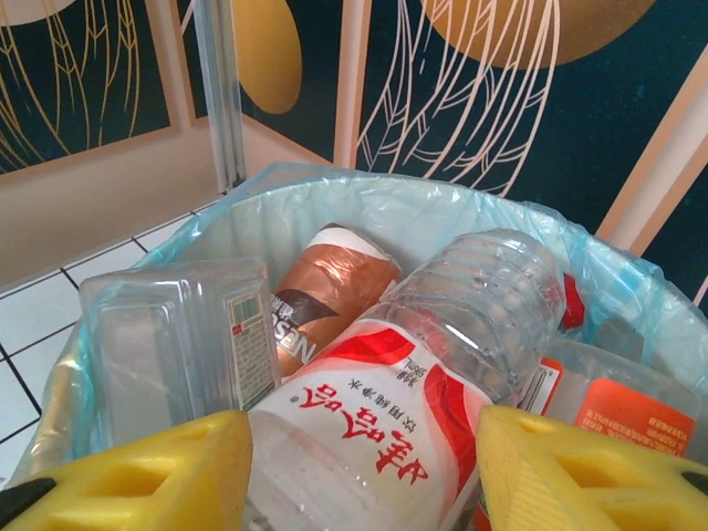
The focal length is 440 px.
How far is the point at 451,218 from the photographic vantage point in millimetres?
267

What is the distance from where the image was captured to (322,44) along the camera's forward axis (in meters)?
0.541

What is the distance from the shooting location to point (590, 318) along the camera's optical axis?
0.241 metres

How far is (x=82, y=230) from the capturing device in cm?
66.4

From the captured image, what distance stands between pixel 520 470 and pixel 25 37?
2.186 feet

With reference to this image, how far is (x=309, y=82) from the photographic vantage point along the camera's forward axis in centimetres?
58.8

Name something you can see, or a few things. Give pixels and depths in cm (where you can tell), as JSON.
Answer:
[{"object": "clear plastic box", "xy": [166, 332]}, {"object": "brown-labelled bottle", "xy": [326, 288], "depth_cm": 23.2}, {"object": "clear plastic bottle", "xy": [376, 410]}, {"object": "bin", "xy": [333, 194], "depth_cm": 25.4}, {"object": "orange-labelled bottle", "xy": [624, 415], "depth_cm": 15.7}]

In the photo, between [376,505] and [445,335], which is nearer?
[376,505]

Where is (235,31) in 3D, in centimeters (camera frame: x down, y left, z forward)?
(-35.4, 17.6, 64.4)

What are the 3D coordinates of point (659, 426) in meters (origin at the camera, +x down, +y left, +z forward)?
(0.056, -0.109, 0.154)

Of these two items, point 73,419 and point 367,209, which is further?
point 367,209

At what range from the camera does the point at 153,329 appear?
0.157m

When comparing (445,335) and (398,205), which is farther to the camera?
(398,205)

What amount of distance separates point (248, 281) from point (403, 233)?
13.0 centimetres

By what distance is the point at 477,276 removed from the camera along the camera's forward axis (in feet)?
0.574

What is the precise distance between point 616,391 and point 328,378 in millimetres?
113

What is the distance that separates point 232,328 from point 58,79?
0.568 meters

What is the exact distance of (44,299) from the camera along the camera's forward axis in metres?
0.550
